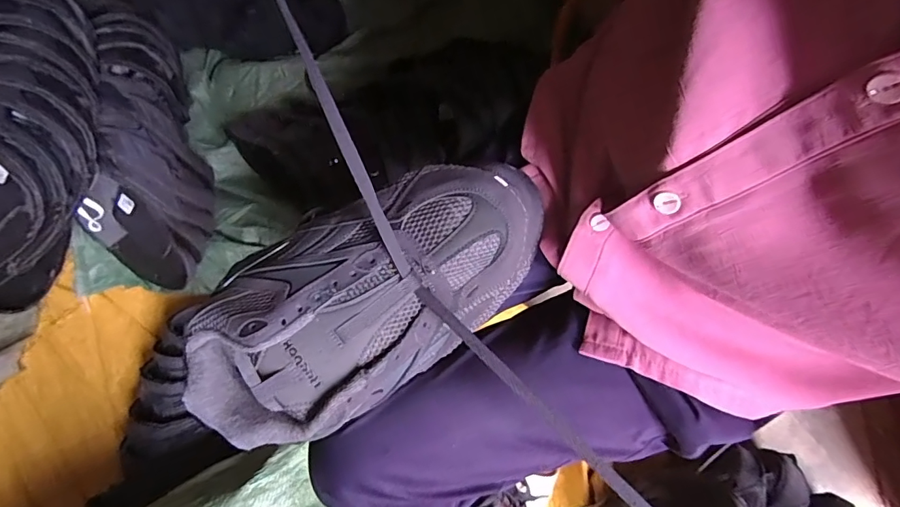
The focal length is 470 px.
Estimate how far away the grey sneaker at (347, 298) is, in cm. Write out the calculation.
Edges: (191, 414), (535, 186)
Real size across the view: about 28.0 cm
Apparent size = sqrt((535 - 191)^2 + (414 - 186)^2) = 413 px
Distance = focal length * real size / apparent size = 470 * 28.0 / 413 = 31.9 cm
